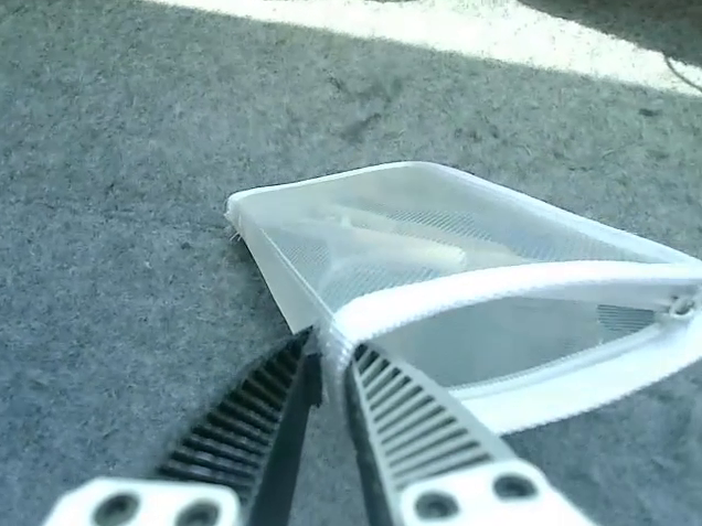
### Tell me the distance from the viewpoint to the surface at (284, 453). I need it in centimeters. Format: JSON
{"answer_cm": 10.0}

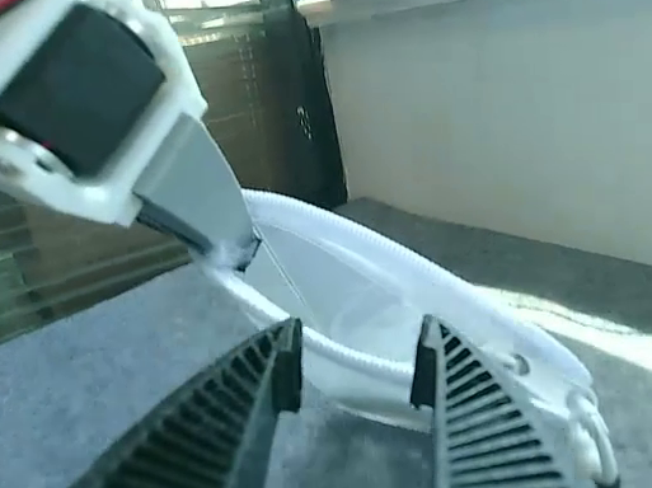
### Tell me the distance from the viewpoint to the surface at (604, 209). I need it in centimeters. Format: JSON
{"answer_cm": 50.1}

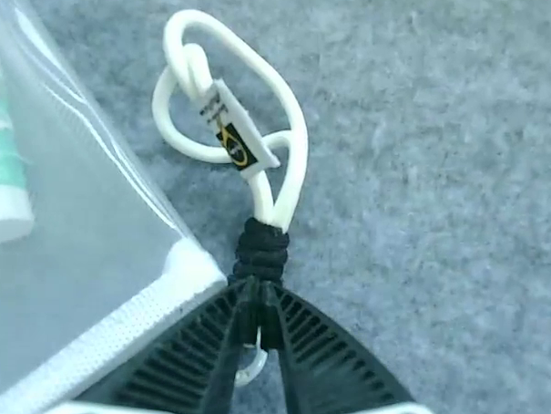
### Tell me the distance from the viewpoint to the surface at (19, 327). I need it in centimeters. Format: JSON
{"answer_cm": 12.8}

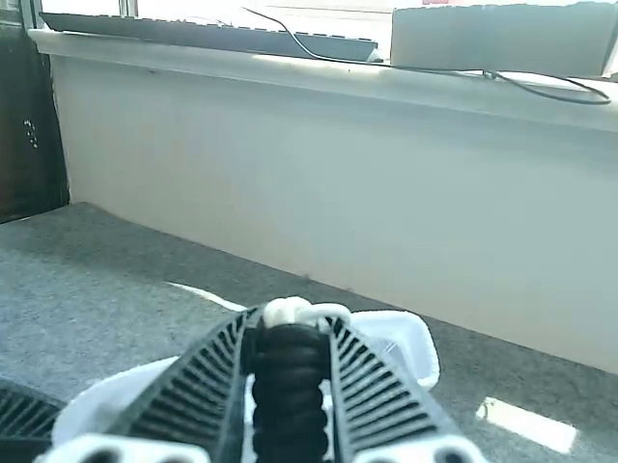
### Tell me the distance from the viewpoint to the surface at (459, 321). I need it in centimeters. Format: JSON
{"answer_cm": 51.9}

